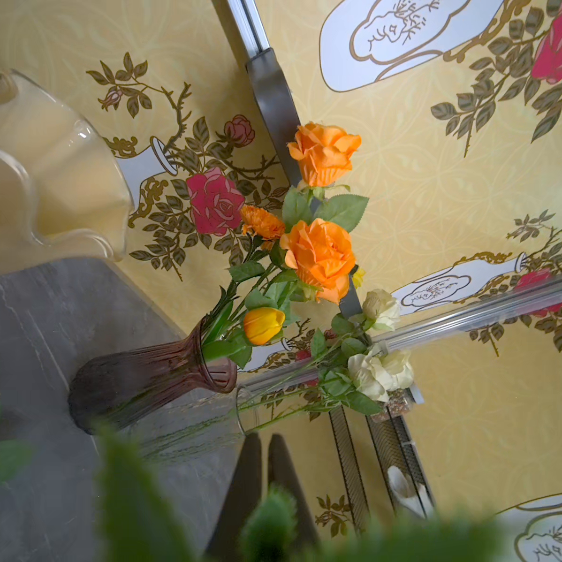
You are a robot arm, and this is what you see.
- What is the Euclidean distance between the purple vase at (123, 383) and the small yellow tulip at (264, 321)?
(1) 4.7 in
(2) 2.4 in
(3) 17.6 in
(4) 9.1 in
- 4
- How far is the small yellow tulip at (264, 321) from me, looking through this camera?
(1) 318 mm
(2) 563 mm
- 1
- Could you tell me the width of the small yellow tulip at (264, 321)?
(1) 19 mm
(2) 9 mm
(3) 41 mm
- 3
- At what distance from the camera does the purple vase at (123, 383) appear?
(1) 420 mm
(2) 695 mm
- 1
